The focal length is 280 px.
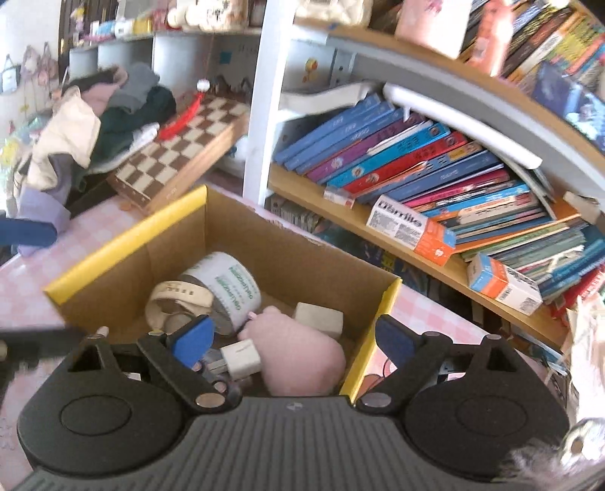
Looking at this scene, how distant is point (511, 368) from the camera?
0.198 feet

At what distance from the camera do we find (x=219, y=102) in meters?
0.490

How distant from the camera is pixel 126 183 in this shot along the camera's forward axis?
413 mm

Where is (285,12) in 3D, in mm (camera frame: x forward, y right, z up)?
(289, -9, 333)

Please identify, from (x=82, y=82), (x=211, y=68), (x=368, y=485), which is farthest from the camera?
(x=211, y=68)

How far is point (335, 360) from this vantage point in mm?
233

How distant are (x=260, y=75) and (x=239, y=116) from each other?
0.356 ft

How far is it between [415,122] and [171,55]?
2.077 ft

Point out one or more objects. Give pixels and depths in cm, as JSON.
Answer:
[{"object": "pink plush", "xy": [299, 359], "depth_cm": 23.1}, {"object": "box", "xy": [125, 242], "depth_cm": 23.7}]

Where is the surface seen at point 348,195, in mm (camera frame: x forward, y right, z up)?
(477, 97, 97)

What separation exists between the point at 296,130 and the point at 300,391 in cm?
43.9

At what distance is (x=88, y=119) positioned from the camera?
1.240 feet

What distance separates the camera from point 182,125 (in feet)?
1.516

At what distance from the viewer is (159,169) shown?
415 mm

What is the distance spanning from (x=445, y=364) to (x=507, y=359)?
21 mm

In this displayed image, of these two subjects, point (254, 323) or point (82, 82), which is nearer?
point (254, 323)

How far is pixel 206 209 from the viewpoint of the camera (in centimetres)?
32.1

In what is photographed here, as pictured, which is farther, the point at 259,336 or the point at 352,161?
the point at 352,161
